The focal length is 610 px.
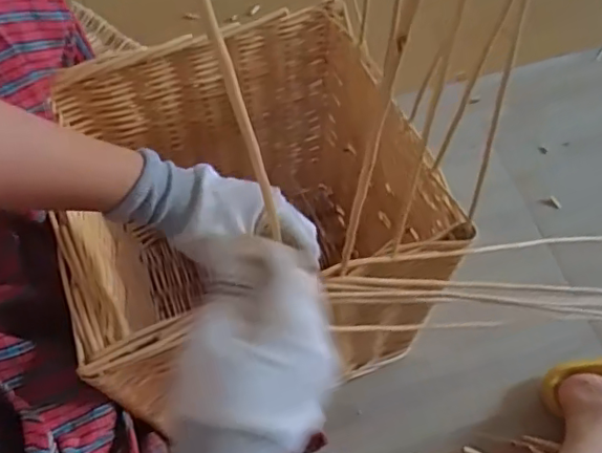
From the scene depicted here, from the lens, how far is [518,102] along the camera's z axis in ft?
3.248

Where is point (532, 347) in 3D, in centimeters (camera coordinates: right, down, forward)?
(29.9, 15.6, 79.5)

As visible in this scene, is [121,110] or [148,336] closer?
[148,336]

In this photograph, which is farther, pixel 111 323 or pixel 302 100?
pixel 302 100

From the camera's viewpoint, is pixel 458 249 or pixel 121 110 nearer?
pixel 458 249

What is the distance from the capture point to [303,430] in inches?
12.48

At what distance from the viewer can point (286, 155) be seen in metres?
0.828

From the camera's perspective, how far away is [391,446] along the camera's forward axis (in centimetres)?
76.9

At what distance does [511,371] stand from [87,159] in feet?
2.003

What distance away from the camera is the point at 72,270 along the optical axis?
49.4cm

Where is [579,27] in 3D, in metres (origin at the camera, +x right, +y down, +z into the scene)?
(0.516, -0.369, 1.130)

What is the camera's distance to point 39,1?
0.507m

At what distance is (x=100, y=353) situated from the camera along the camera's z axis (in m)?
0.451

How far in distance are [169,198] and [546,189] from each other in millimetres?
693

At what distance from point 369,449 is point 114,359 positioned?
427 mm

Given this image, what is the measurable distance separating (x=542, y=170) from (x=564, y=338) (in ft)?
0.944

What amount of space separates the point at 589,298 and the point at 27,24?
1.676 feet

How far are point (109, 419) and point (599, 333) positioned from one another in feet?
1.933

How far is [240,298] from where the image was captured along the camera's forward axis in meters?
0.327

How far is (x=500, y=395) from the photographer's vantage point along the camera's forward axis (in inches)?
30.54

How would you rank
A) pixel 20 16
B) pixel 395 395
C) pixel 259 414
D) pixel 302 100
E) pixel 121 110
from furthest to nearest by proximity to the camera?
pixel 395 395, pixel 302 100, pixel 121 110, pixel 20 16, pixel 259 414

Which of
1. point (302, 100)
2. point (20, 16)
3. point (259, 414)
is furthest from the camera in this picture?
point (302, 100)

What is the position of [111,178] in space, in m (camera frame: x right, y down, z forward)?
(-0.126, -0.032, 0.407)
